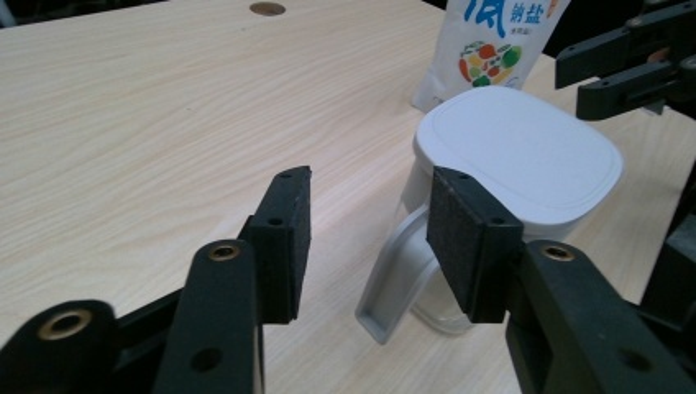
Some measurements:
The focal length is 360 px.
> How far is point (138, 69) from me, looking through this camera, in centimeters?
35.5 cm
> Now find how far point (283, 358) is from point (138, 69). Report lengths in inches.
12.7 in
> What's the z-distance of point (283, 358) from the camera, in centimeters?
19.0 cm
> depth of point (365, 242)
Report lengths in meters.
0.248 m
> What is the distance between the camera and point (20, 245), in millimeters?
214 mm
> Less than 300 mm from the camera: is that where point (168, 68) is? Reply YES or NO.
NO
